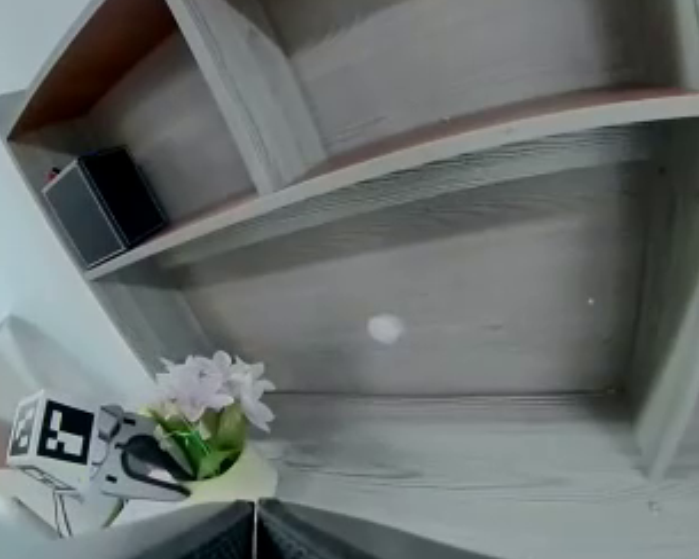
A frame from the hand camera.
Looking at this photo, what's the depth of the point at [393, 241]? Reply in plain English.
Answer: The point at [393, 241] lies at roughly 402 mm from the camera.
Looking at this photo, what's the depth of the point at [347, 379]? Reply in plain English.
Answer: The point at [347, 379] lies at roughly 526 mm from the camera.
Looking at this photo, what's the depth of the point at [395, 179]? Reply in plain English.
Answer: The point at [395, 179] lies at roughly 346 mm from the camera.
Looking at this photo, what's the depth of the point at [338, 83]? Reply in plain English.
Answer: The point at [338, 83] lies at roughly 331 mm from the camera.
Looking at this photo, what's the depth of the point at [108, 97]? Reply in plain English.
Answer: The point at [108, 97] lies at roughly 377 mm from the camera.
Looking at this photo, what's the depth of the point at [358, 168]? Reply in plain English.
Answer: The point at [358, 168] lies at roughly 230 mm from the camera.
